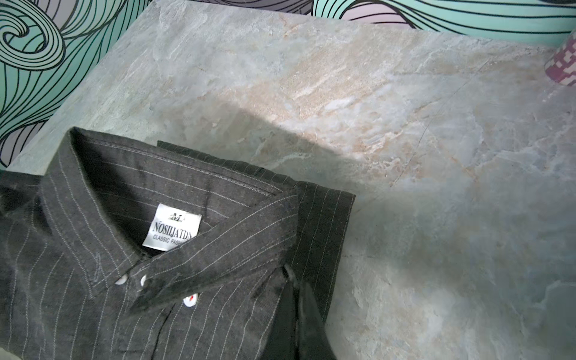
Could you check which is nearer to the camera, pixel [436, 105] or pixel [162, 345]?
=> Should be pixel [162, 345].
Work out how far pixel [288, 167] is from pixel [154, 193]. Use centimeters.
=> roughly 13.2 cm
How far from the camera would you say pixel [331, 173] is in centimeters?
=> 21.5 cm or so.
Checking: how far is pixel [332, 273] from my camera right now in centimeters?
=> About 17.8 cm.
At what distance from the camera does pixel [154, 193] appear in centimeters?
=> Somewhere near 18.6 cm.
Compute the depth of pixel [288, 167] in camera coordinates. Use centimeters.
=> I'd say 23.0 cm.
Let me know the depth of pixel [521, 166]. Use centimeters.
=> Somewhere near 17.4 cm.
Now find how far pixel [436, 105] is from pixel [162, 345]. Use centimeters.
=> Straight line: 32.6 cm.
